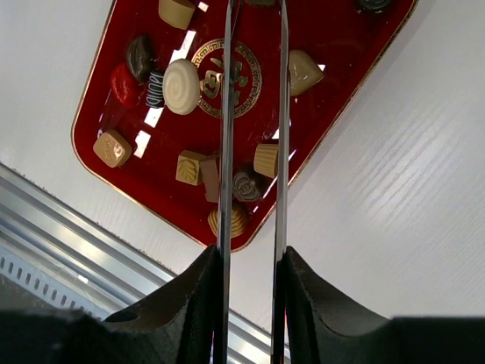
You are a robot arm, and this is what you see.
(1) To get rid of the part of the red tray at pixel (346, 39) with a single half-width crop, which side should I cut away, left or right?
Solution: Right
(2) Suppose a robot must pull the red tray at pixel (346, 39), not push it, so it lines up with the image centre. Which side of the red tray at pixel (346, 39) should the gripper hold, left or right?
Solution: Left
